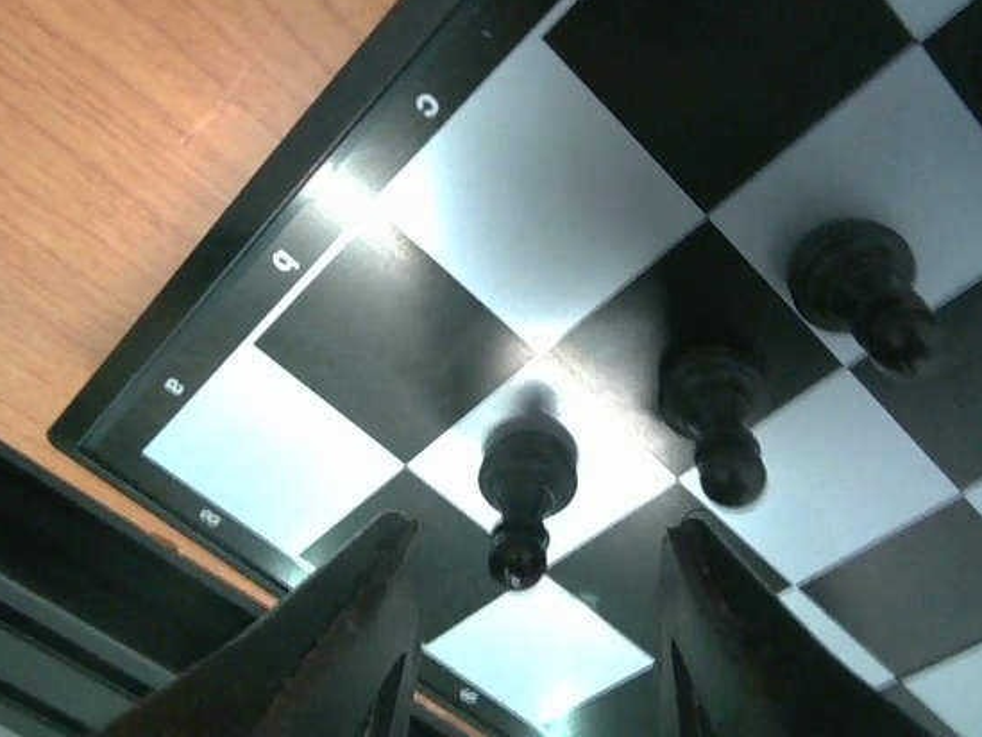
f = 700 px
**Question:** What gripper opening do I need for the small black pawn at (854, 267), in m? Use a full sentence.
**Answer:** The small black pawn at (854, 267) is roughly 0.014 m across.

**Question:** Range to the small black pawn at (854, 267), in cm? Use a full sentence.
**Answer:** The range from the camera to the small black pawn at (854, 267) is 8.6 cm.

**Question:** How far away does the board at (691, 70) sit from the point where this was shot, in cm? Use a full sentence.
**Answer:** The estimated depth of the board at (691, 70) from the camera is 8.5 cm.

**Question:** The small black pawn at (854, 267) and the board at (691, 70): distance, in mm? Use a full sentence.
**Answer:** The distance from the small black pawn at (854, 267) to the board at (691, 70) is 31 mm.

